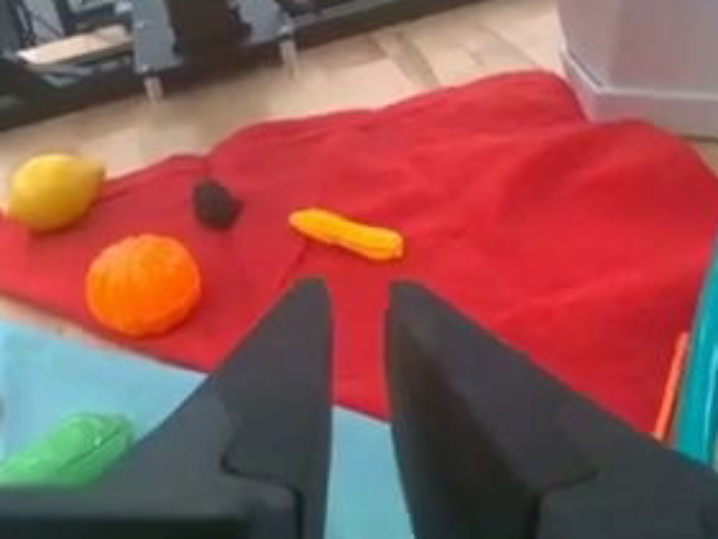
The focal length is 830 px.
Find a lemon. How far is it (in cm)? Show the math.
Position in the image: (57, 182)
Opposite edges: (11, 178), (91, 205)
Size in pixels = sqrt((91 - 11)^2 + (205 - 178)^2) = 84 px
Actual size ≈ 4.9 cm
Depth = focal length * actual size / size in pixels = 830 * 4.9 / 84 = 48.4 cm
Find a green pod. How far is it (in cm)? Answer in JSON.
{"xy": [85, 443], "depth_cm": 31.1}
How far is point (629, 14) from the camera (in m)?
0.412
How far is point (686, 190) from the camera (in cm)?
37.8
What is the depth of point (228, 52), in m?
0.635
